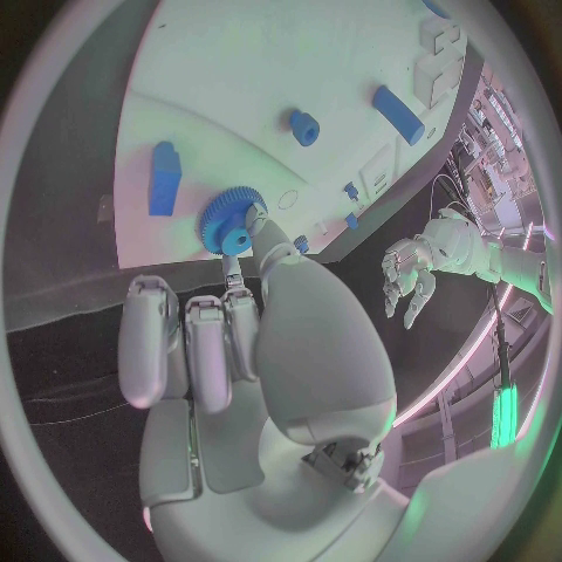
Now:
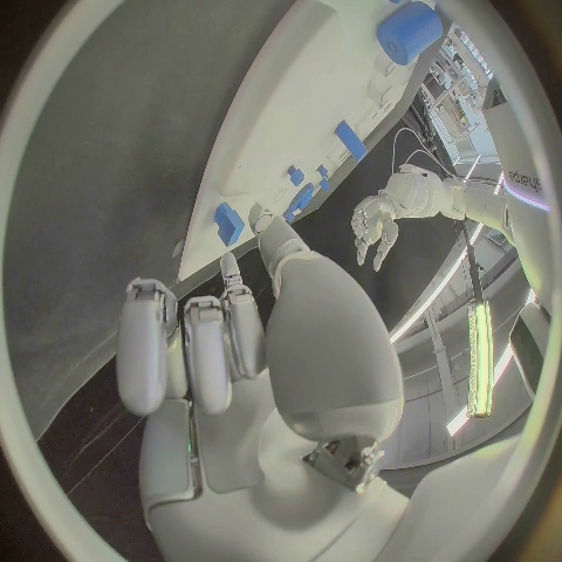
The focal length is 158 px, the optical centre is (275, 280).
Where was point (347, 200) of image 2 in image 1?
[374, 257]
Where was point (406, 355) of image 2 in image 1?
[412, 438]
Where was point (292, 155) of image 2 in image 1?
[308, 83]
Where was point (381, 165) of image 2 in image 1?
[413, 223]
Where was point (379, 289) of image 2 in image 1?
[396, 362]
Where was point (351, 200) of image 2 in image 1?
[379, 258]
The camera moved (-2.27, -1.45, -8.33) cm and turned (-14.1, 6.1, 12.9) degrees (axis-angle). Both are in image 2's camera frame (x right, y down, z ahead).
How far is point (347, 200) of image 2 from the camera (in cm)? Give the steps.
In image 1: (374, 257)
Lens distortion: too large to triangulate
Depth ~ 79.7 cm
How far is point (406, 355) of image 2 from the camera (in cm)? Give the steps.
In image 1: (412, 438)
Lens distortion: too large to triangulate
Depth ~ 200.3 cm
